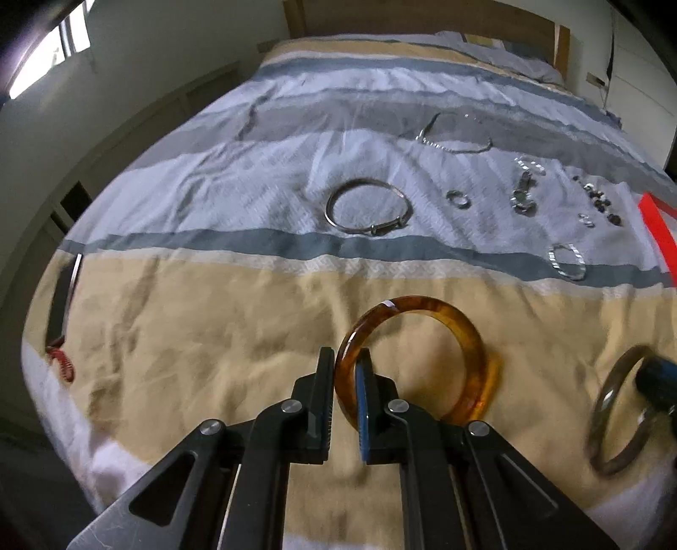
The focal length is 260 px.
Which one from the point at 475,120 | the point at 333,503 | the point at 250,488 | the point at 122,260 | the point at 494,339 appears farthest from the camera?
the point at 475,120

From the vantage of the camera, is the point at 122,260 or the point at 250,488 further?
the point at 122,260

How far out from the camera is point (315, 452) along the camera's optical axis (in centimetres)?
6.4

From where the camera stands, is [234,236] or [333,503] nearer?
[333,503]

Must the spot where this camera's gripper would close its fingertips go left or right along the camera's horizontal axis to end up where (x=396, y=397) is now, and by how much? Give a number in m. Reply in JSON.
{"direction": "right", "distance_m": 0.019}

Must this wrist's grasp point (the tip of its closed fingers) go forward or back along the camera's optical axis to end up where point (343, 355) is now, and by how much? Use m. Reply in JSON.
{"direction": "back", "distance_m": 0.026}

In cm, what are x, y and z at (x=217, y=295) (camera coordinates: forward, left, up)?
(16.9, 8.9, -0.5)

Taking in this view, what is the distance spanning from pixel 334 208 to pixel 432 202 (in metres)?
0.080

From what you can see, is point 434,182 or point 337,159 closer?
point 434,182

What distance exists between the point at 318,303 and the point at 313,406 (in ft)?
0.275

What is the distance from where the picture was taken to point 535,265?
154 millimetres

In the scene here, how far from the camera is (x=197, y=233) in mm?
207

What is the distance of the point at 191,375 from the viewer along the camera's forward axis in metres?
0.141

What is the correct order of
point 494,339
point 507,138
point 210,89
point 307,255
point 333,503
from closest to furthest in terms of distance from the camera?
1. point 333,503
2. point 494,339
3. point 307,255
4. point 507,138
5. point 210,89

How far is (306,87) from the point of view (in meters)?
0.476

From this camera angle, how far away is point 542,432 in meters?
0.093

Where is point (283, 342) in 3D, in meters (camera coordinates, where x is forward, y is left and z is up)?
(0.147, 0.035, -0.032)

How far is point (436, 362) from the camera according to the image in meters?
0.129

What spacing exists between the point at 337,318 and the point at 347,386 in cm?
5.3

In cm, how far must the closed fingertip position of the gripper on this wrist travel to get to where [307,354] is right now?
2.3

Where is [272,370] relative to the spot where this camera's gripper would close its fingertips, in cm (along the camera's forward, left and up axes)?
(0.8, 4.0, -1.2)

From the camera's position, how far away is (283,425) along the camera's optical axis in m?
0.069

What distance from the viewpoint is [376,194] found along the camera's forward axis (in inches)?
8.25

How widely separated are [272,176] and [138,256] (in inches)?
6.38

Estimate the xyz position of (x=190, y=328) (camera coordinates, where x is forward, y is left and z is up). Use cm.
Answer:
(15.8, 10.7, -2.8)

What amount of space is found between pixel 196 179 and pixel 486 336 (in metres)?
0.326

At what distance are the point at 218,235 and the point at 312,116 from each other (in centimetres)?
25.9
